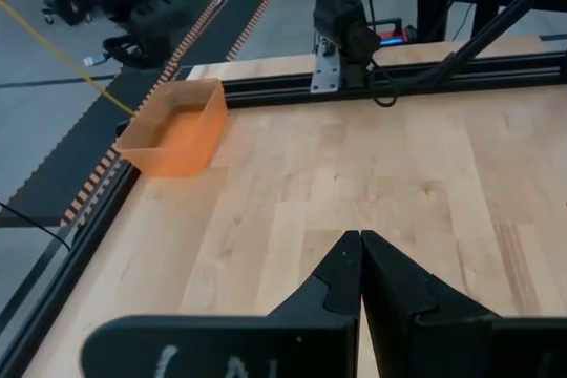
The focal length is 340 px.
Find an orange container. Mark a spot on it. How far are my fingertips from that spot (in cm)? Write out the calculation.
Where the fingertips would meet: pixel (358, 251), depth ≈ 11.0 cm
Orange container: pixel (160, 155), depth ≈ 51.1 cm
Ahead = object depth - fingertip depth = 51.1 - 11.0 = 40.1 cm
Right of the fingertips ≈ -26.2 cm
Down from the fingertips ≈ -7.4 cm
Distance = √(ahead² + right² + down²) = √(40.1² + (-26.2)² + (-7.4)²) = 48.5 cm
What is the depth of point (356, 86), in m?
0.608
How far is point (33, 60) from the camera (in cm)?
305.8
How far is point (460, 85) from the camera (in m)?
0.588
